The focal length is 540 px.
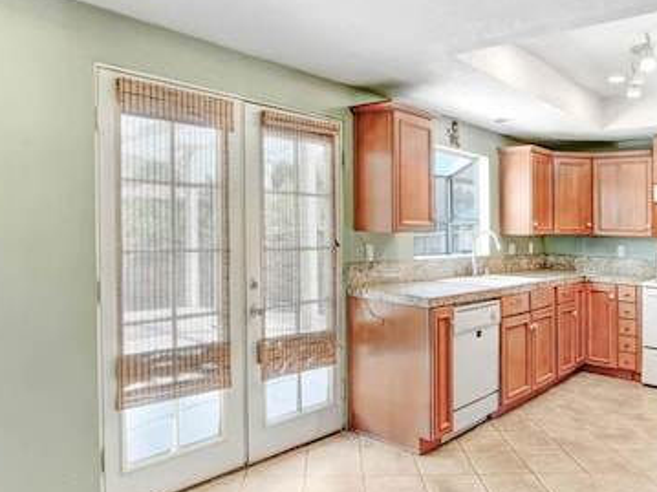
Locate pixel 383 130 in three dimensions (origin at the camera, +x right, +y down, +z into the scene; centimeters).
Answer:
(40, -80, 377)

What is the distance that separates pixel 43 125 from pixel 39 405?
4.02ft

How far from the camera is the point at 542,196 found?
205 inches

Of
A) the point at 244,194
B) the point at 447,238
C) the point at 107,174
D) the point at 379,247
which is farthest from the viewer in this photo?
the point at 447,238

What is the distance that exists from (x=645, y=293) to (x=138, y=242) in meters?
4.28

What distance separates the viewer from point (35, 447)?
2.45 meters

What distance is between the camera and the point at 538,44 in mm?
3730

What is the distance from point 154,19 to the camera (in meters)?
2.80

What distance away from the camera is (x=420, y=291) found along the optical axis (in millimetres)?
3666

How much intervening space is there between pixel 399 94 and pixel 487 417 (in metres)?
2.52

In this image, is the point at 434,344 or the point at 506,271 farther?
the point at 506,271

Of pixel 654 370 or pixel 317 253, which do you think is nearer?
pixel 317 253

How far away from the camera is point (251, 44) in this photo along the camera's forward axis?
311cm

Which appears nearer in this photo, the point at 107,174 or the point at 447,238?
the point at 107,174

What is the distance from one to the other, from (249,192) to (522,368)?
2.57 meters

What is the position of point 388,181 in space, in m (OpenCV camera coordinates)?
(0.43, -0.44, 3.71)

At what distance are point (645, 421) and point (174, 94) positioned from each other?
12.7 ft

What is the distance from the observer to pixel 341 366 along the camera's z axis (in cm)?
378

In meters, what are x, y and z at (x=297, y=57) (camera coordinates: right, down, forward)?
(-0.17, -1.12, 3.31)

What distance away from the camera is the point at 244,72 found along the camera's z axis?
327cm

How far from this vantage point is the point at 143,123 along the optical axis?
2813 millimetres

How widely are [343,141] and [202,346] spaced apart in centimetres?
174

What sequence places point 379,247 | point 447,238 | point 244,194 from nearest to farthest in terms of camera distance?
point 244,194 < point 379,247 < point 447,238
